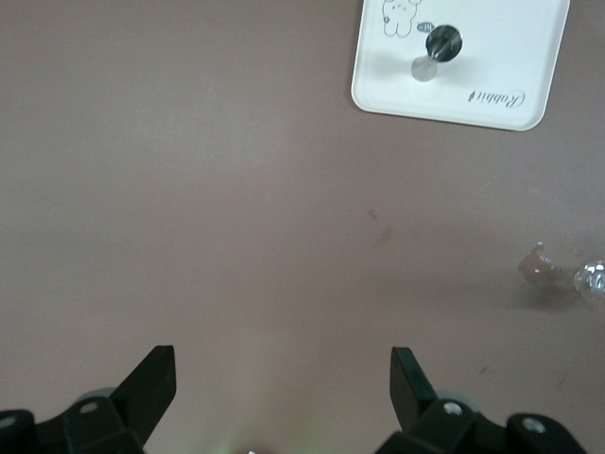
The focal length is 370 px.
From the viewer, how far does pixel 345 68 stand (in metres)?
0.60

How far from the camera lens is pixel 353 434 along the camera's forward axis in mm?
693

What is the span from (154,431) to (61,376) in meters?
0.21

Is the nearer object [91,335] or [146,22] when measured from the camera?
[146,22]

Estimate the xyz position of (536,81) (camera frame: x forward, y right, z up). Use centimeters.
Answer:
(57.5, 36.6, 23.6)

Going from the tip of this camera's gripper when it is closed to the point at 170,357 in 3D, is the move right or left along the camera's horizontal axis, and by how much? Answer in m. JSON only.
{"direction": "left", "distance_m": 0.045}

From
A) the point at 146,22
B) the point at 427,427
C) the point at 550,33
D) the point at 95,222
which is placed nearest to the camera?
the point at 427,427

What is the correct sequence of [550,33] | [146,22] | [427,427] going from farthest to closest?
[146,22]
[550,33]
[427,427]

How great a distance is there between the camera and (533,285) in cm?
62.6

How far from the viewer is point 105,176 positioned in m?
0.65

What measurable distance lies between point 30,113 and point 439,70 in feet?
2.31

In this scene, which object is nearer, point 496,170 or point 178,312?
point 496,170

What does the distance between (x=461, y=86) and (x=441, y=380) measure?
0.51 metres

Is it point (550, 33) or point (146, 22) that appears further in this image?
point (146, 22)

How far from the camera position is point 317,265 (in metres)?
0.65

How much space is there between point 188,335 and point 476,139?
61.6 cm

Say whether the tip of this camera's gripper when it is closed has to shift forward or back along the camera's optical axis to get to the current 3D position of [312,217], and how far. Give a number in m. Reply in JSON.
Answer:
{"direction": "forward", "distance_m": 0.473}

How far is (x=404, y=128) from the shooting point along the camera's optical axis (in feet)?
1.98

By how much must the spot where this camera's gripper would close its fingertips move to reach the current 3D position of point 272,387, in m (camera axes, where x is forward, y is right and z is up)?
(0.526, -0.052, -0.233)

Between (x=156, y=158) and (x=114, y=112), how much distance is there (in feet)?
0.35

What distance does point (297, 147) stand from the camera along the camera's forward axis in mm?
621

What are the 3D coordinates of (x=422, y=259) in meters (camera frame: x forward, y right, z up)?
(0.634, 0.202, -0.050)

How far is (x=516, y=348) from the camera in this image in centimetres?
64.4

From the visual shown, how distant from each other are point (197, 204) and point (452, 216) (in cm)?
44.2

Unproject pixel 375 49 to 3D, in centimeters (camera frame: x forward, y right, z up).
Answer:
(58.7, 11.3, 29.2)

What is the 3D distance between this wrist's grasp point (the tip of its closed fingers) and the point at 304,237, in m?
0.48

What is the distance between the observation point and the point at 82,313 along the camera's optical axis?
69.6 cm
